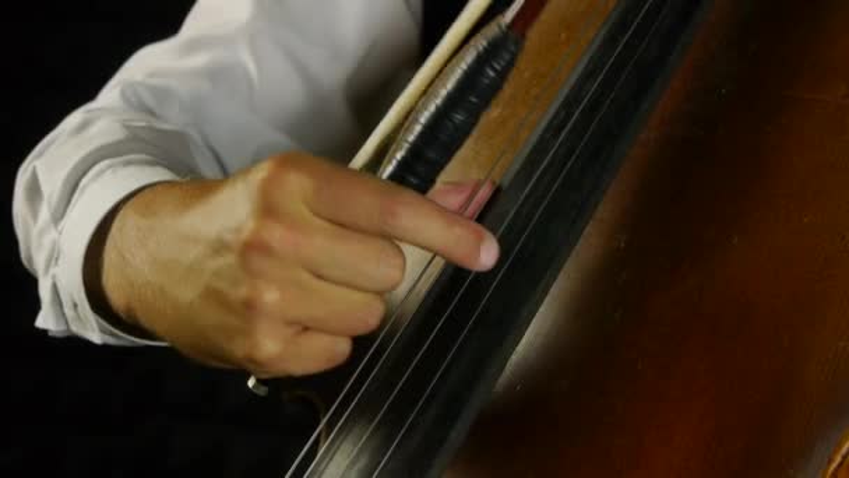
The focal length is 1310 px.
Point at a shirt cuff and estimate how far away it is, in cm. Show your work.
Pixel: (83, 234)
Opposite edges: (78, 334), (116, 160)
Size in pixels = √((116 - 78)² + (334 - 160)²) = 178 px
Physical size ≈ 9.0 cm
Distance = focal length × physical size / size in pixels = 1310 × 9.0 / 178 = 66.2 cm
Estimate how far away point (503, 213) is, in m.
0.608
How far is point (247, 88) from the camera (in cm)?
78.2
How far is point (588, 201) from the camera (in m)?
0.606
